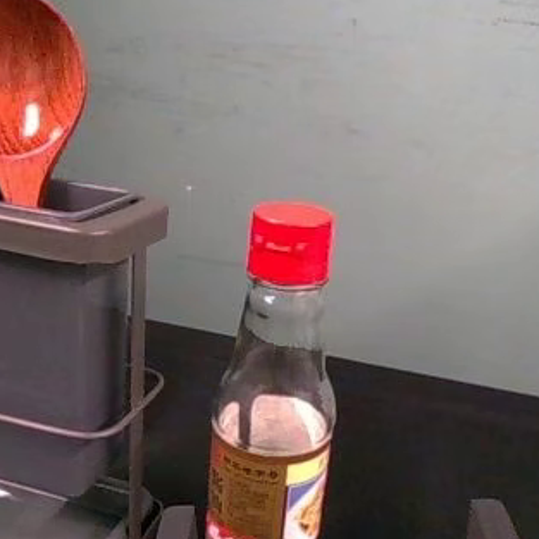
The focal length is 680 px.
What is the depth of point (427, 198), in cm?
78.7
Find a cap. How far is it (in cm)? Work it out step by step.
Location: (291, 241)
Endpoints: (286, 288), (293, 202)
Size in pixels = sqrt((293 - 286)**2 + (288 - 202)**2) = 86 px
Physical size ~ 3.1 cm
Distance from the camera = focal length * physical size / size in pixels = 680 * 3.1 / 86 = 24.5 cm
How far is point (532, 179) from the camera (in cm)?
75.2
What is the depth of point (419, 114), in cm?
75.9
